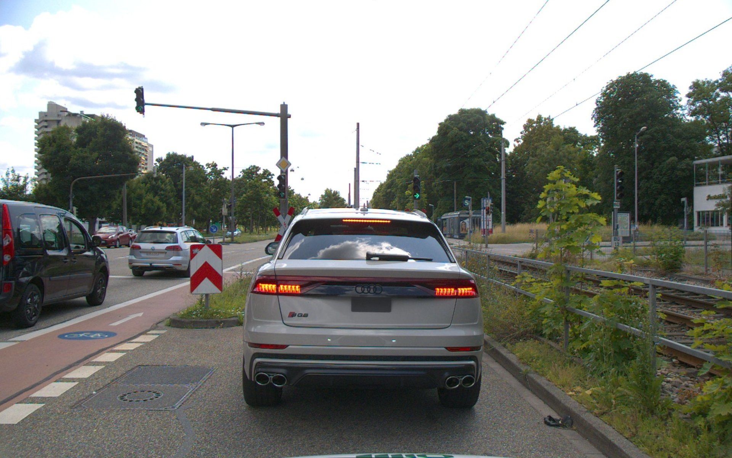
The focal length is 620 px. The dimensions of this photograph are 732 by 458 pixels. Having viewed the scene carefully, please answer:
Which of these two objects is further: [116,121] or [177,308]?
[116,121]

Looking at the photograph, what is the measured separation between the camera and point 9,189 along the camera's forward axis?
6095cm

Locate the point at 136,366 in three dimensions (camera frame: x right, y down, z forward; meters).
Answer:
(-2.52, 1.45, 6.60)

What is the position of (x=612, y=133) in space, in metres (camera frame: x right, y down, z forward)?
(28.13, -10.27, 72.16)

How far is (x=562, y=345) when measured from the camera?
22.7 feet

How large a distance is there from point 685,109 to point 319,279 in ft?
254

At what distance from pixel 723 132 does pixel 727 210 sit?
63126 millimetres

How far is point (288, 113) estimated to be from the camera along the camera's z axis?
22231 mm

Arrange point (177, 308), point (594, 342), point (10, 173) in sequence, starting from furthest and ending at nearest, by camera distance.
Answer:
point (10, 173) → point (177, 308) → point (594, 342)

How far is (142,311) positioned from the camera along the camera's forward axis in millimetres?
11092

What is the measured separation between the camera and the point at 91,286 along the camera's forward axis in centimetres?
1114

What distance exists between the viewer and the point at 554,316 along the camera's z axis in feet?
25.7

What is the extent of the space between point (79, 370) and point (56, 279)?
4.20m

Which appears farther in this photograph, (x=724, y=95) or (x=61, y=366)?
(x=724, y=95)

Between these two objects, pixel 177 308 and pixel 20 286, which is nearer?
pixel 20 286

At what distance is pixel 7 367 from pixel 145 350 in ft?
4.82

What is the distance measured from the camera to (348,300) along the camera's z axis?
14.8 feet

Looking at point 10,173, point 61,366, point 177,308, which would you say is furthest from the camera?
point 10,173

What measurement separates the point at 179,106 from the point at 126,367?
1699 cm

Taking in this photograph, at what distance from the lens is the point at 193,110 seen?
2220 cm

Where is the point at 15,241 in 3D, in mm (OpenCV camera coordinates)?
(-4983, 220, 8593)

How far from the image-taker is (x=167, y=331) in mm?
9070

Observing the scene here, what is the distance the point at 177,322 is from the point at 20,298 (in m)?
2.18
